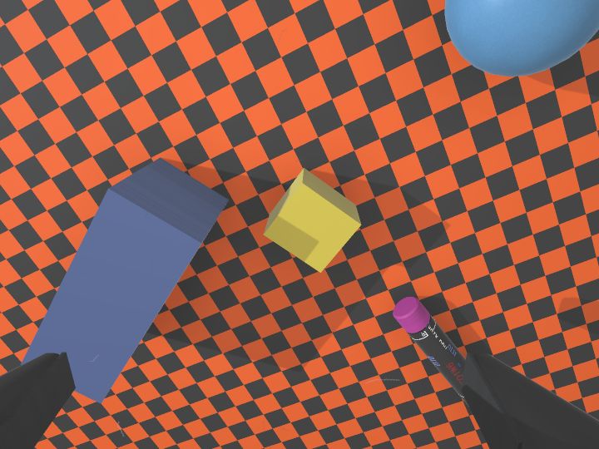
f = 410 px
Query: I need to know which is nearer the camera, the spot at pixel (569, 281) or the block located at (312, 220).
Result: the block located at (312, 220)
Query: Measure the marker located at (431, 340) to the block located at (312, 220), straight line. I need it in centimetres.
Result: about 10.1 cm
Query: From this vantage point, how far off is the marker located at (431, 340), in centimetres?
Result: about 22.4 cm
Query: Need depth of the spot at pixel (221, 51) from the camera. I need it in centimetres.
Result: about 18.9 cm
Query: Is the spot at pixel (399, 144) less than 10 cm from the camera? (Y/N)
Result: N
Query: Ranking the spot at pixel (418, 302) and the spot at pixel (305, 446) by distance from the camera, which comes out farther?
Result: the spot at pixel (305, 446)
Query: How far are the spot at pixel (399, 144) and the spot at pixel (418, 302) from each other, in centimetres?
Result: about 8.6 cm
